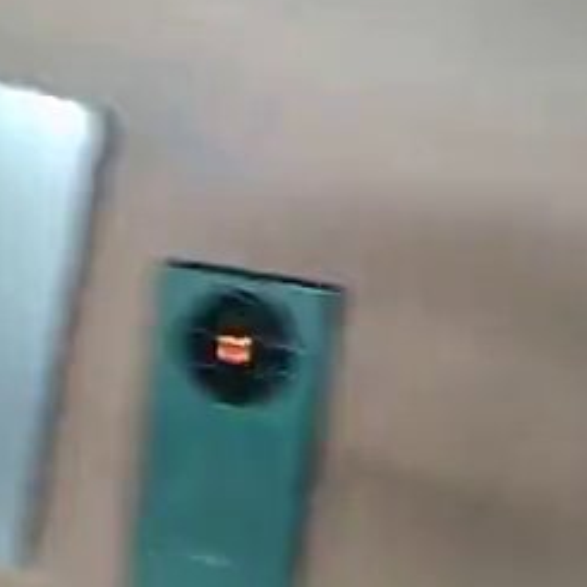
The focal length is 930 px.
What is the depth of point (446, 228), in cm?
34.3
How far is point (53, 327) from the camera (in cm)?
38.3
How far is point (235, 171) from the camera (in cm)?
35.6
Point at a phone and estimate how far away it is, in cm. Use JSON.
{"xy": [228, 446], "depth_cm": 38.2}
